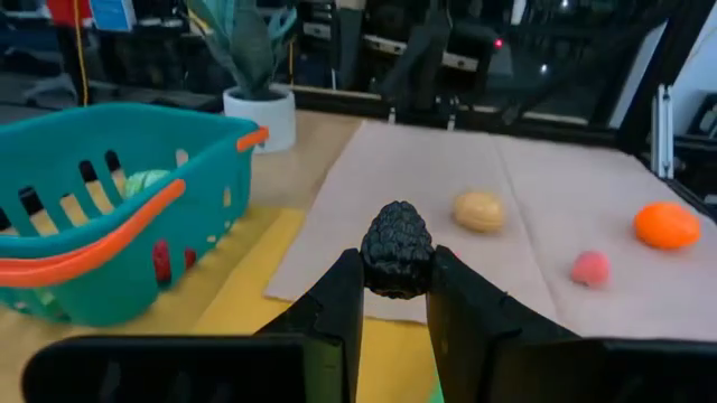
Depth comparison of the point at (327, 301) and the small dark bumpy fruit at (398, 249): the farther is the small dark bumpy fruit at (398, 249).
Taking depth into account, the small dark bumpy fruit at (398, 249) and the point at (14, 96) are 166 inches apart.
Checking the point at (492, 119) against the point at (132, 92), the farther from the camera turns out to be the point at (132, 92).
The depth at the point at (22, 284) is 7 inches.
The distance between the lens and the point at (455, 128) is 26 inches.
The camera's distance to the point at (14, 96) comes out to 118 inches.
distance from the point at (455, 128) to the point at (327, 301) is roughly 25 inches
